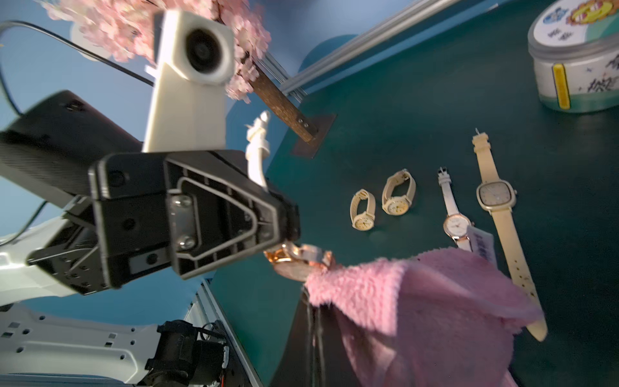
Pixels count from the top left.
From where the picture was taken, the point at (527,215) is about 235 millimetres away.
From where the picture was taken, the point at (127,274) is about 121 millimetres away.
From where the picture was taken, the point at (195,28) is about 121 millimetres away.
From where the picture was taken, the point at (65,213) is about 191 millimetres away.
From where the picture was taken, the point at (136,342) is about 347 millimetres away.
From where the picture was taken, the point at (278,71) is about 807 millimetres away.
